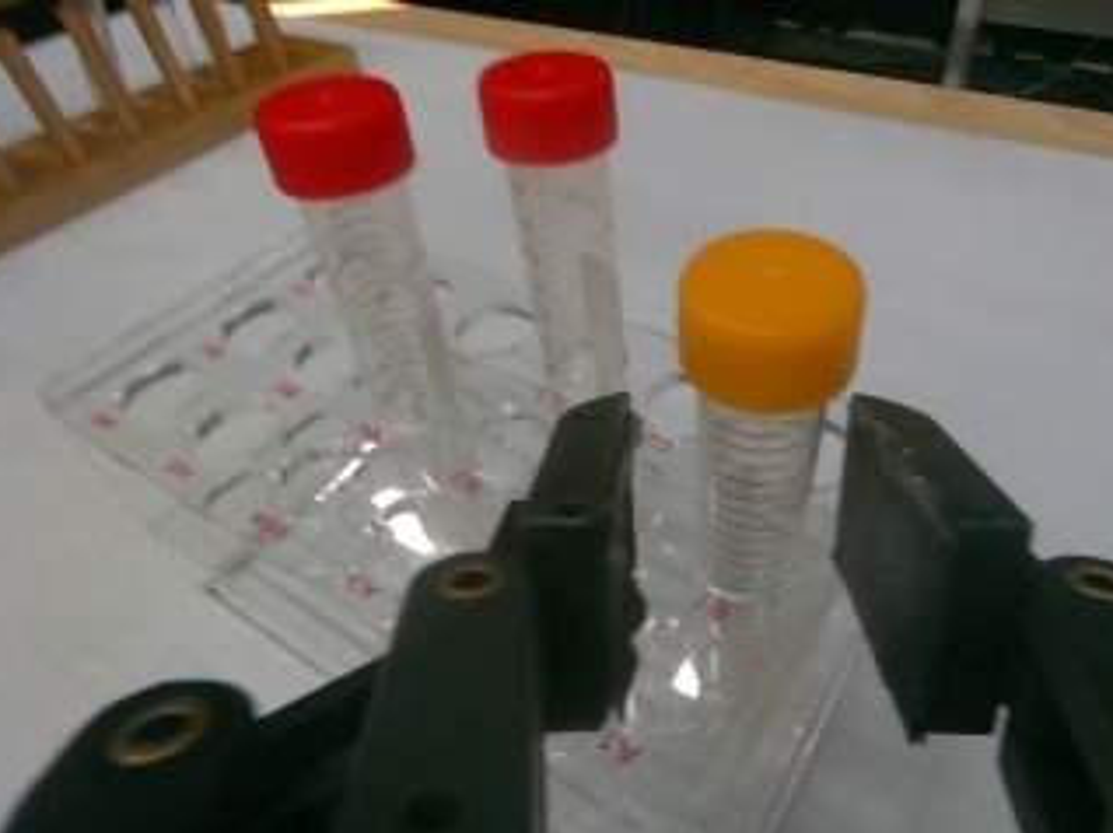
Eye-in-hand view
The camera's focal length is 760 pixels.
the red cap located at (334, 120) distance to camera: 10 centimetres
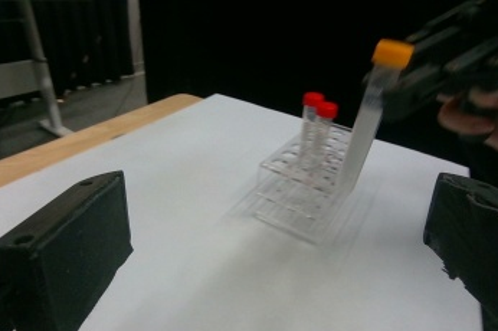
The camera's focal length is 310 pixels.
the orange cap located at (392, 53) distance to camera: 19 centimetres
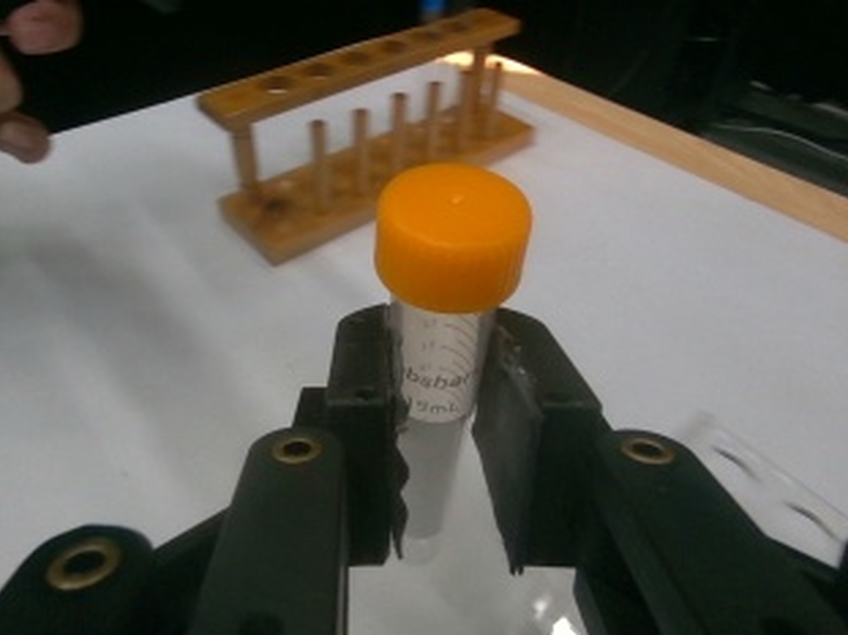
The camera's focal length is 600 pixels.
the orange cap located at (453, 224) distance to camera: 6 centimetres
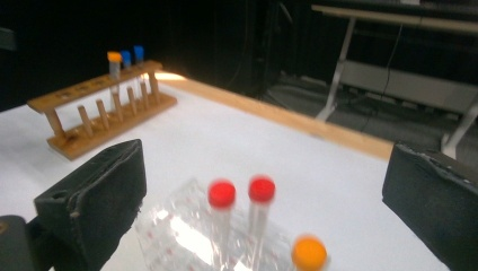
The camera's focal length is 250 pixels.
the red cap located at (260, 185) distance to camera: 19 centimetres
